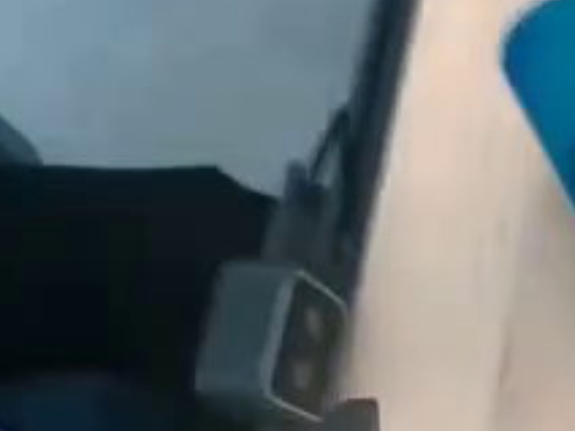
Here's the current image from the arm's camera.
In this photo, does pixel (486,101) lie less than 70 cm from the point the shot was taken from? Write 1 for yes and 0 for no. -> 1
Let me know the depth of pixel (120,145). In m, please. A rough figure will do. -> 1.53 m
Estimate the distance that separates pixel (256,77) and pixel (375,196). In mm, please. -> 1148 mm
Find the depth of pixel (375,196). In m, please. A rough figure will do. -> 0.34 m
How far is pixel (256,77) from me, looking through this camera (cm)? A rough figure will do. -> 146 cm
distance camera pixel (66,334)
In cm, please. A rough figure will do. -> 67 cm
